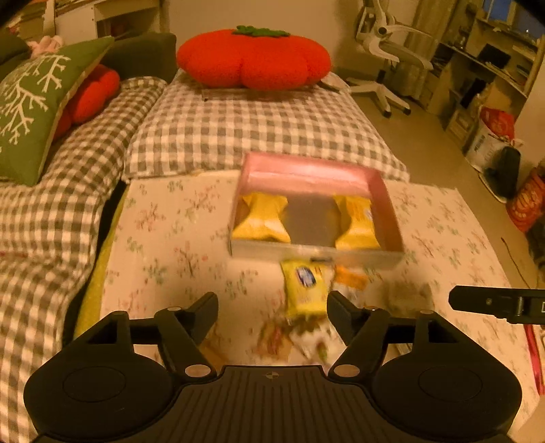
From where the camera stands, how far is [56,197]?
0.290m

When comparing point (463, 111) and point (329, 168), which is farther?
point (463, 111)

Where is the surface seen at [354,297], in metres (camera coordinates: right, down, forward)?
(0.110, 0.085, 0.325)

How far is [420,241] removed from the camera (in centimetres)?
41.3

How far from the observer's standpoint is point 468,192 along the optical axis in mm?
1153

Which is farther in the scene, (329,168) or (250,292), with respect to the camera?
(329,168)

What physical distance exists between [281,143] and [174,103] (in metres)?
0.262

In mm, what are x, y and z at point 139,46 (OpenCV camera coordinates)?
(-391, -548, 511)

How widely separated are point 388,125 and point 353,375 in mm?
1717

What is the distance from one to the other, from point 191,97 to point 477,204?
1.480 meters

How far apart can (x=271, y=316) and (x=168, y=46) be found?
2.558 ft

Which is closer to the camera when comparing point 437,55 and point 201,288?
point 201,288

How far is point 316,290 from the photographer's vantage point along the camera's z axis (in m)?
0.313

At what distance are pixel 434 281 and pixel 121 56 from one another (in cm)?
94.8

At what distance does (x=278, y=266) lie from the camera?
35.7 centimetres

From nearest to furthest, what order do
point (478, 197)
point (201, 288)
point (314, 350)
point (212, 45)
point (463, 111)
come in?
point (314, 350), point (201, 288), point (212, 45), point (478, 197), point (463, 111)

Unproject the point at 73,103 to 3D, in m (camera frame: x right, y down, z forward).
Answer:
(-0.437, -0.288, 0.369)

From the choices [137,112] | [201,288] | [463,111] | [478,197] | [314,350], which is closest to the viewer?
[314,350]

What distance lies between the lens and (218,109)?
1.519ft

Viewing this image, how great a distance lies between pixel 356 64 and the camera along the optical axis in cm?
182.1

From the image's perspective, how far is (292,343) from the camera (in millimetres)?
277

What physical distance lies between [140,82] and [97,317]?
643 millimetres

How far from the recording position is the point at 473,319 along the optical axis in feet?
1.060
